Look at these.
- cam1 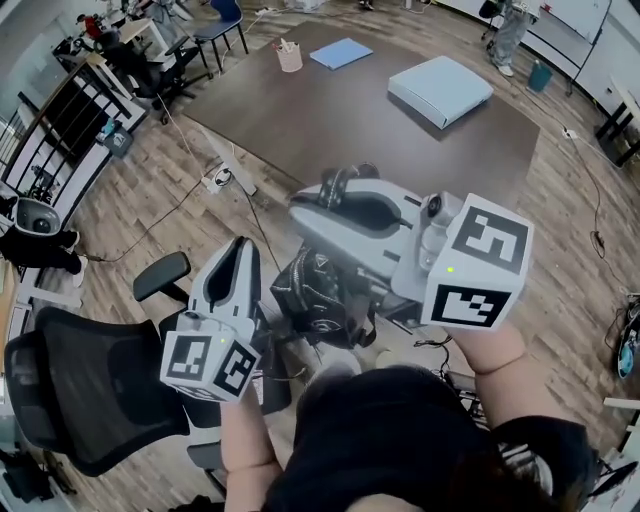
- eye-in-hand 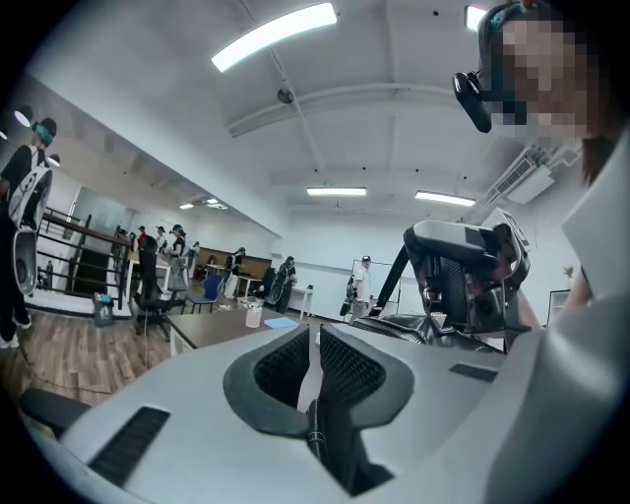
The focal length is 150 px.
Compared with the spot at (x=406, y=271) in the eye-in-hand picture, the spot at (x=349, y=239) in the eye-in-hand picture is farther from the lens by 63 cm.
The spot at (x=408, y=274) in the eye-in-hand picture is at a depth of 353 cm.
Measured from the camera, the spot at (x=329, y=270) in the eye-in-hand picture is 426 cm away.
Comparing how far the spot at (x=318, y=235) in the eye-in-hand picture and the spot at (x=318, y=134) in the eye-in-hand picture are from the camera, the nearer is the spot at (x=318, y=134) in the eye-in-hand picture.
